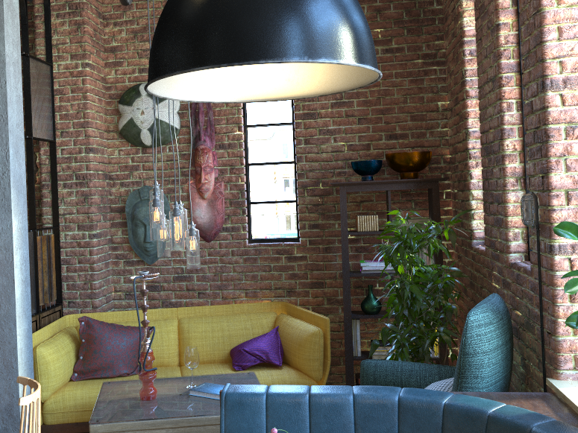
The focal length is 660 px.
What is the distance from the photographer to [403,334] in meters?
3.82

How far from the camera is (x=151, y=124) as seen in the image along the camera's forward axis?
508 centimetres

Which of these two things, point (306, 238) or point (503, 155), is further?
point (306, 238)

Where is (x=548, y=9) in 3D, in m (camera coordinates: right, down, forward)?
(1.03, -0.83, 2.72)

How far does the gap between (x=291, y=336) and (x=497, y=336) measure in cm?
199

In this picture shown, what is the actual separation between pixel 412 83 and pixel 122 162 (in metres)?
2.36

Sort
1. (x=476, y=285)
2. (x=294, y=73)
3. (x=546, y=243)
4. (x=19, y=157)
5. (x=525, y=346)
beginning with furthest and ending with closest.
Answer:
(x=476, y=285) → (x=19, y=157) → (x=525, y=346) → (x=546, y=243) → (x=294, y=73)

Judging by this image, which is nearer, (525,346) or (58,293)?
(525,346)

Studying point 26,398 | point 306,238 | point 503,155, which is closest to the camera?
point 26,398

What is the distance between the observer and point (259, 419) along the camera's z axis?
8.61 feet

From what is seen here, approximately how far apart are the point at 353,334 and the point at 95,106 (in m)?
2.62

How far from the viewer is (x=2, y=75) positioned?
12.3 feet

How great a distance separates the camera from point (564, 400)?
260 cm

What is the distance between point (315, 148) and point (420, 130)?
2.61 feet

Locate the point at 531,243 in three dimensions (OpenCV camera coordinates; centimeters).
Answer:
(106, 12, 302)

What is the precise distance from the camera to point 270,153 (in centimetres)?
528

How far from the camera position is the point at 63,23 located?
487cm

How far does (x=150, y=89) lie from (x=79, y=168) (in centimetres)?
367

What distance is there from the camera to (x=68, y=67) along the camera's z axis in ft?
16.0

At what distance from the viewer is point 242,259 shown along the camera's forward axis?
5.21m

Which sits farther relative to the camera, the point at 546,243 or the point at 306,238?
the point at 306,238

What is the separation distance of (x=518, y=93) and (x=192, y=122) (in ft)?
8.38

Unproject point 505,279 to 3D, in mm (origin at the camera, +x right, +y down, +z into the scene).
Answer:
(1112, 325, 3552)
